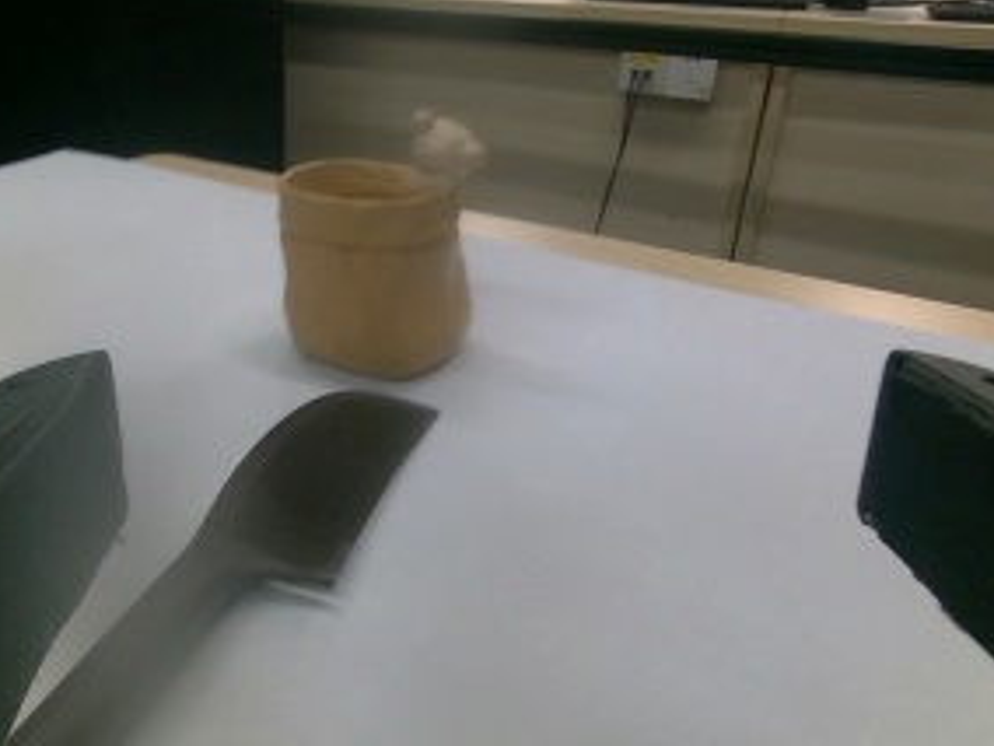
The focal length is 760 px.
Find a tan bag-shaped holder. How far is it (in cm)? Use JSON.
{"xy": [369, 215], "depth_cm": 29.6}
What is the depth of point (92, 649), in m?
0.200
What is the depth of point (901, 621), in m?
0.211
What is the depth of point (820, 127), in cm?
134.6
